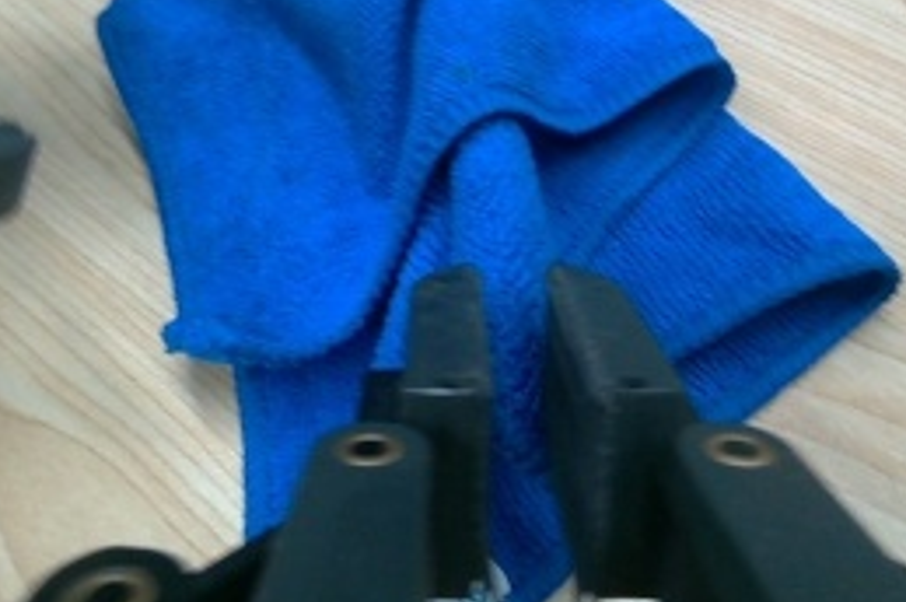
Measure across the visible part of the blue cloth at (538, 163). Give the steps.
Physical span ≈ 12.0 cm
Opposite edges: (239, 388), (704, 39)
Apparent span = sqrt((704 - 239)^2 + (388 - 39)^2) = 581 px
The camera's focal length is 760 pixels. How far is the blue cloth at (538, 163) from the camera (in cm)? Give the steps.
Depth = focal length * physical span / apparent span = 760 * 12.0 / 581 = 15.7 cm
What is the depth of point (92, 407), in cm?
15.7
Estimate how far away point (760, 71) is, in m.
0.191
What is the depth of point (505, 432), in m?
0.102
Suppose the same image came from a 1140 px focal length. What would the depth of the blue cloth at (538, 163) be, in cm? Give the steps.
Depth = focal length * physical span / apparent span = 1140 * 12.0 / 581 = 23.5 cm
